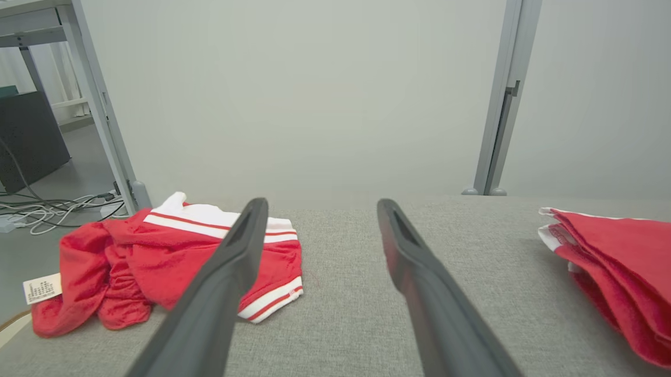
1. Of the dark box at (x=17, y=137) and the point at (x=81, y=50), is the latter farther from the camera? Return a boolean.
false
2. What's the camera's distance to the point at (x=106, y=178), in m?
approx. 1.44 m
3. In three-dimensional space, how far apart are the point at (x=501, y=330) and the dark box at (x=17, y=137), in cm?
approx. 207 cm
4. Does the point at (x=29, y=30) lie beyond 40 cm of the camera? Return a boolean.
true
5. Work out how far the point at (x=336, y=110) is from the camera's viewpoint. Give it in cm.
approx. 68 cm
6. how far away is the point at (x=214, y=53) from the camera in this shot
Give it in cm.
approx. 65 cm
